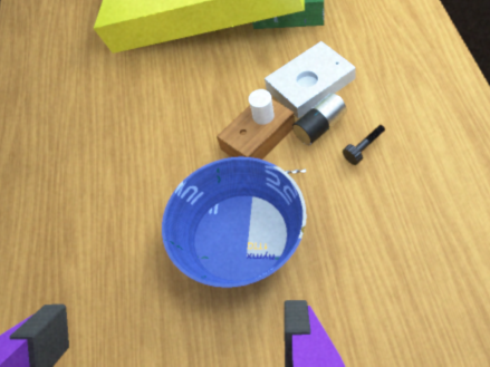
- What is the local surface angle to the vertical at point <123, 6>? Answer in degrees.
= 78
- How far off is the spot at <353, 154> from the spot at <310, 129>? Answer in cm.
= 4.6
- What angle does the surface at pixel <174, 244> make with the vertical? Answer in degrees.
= 25
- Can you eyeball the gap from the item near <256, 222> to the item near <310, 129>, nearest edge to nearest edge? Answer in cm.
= 5.8
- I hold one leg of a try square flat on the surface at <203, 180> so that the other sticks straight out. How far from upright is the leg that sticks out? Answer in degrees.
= 65
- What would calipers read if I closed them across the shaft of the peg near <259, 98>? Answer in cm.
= 2.0
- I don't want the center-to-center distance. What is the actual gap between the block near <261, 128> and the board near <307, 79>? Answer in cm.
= 0.9
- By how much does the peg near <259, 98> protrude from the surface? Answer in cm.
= 2.6
